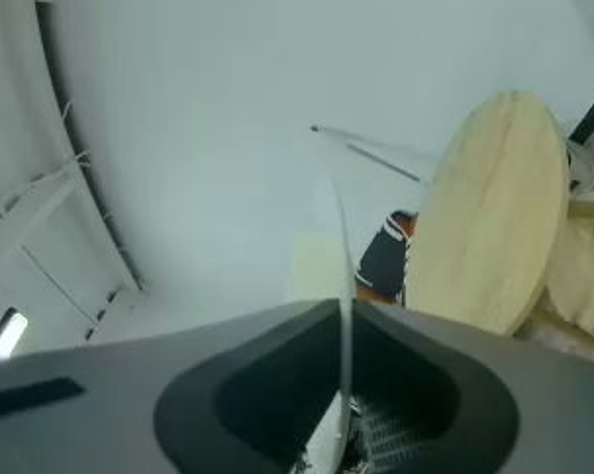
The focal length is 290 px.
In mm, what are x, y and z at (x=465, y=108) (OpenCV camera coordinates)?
(628, -462, 914)

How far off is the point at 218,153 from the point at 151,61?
1.793 ft

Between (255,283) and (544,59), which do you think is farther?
(255,283)

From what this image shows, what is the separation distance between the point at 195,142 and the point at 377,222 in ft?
3.43

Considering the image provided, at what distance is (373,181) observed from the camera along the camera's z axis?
1.33 metres

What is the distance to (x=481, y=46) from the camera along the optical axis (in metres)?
0.71

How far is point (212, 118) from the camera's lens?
130.9cm

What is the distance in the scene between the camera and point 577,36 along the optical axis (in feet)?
1.81

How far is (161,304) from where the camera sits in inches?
133.60

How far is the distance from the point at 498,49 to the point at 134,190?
7.464 feet

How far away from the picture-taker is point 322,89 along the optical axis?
1.03m

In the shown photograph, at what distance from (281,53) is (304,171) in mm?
575

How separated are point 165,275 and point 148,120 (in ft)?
6.46

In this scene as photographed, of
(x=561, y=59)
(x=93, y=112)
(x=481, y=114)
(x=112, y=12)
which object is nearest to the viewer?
(x=481, y=114)

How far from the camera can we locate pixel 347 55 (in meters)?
0.90

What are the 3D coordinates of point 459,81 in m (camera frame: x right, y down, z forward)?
(0.570, -0.536, 0.839)

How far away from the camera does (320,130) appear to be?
1.19m

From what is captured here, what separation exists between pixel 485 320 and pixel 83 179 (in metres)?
2.42

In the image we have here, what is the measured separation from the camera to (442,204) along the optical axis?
2.290ft

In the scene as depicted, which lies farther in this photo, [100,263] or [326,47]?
[100,263]

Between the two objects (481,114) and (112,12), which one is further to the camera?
(112,12)

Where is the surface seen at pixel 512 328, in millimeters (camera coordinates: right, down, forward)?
(277, 138, 339)

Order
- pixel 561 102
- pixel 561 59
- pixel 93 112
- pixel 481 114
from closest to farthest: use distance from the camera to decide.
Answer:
pixel 481 114 → pixel 561 59 → pixel 561 102 → pixel 93 112
